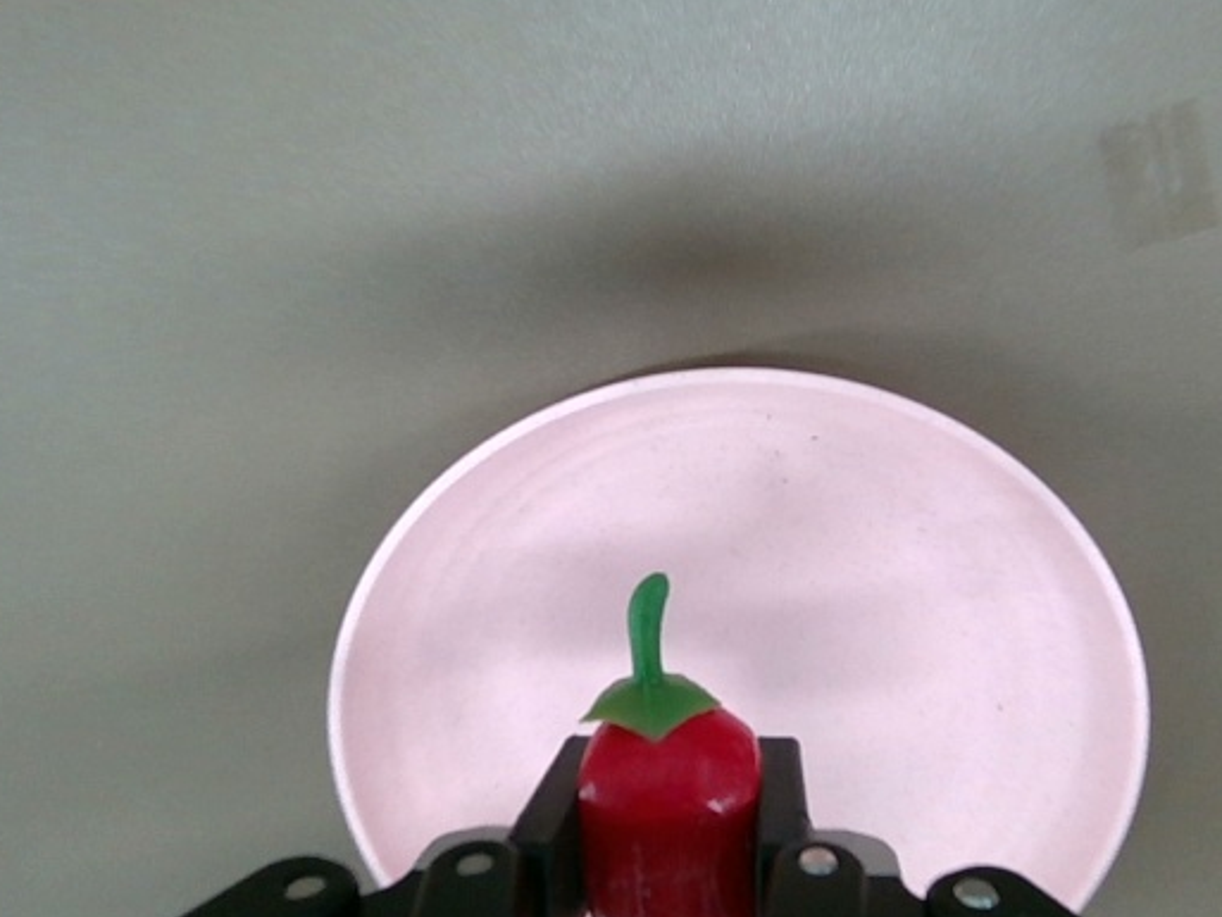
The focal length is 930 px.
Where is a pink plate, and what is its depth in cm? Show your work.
Pixel: (894, 599)
Opposite edges: (346, 618), (1137, 645)
Span in the image = √((1137 − 346)² + (645 − 618)²) = 791 px
Actual span ≈ 18.1 cm
Depth = focal length × actual span ÷ span in the image = 930 × 18.1 ÷ 791 = 21.3 cm
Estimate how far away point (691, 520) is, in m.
0.23
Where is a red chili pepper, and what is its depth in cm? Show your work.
Pixel: (670, 775)
Opposite edges: (580, 788), (758, 788)
Span in the image = 758 − 580 = 178 px
Actual span ≈ 2.7 cm
Depth = focal length × actual span ÷ span in the image = 930 × 2.7 ÷ 178 = 14.1 cm
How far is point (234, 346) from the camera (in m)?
0.22
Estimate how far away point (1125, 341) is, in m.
0.22
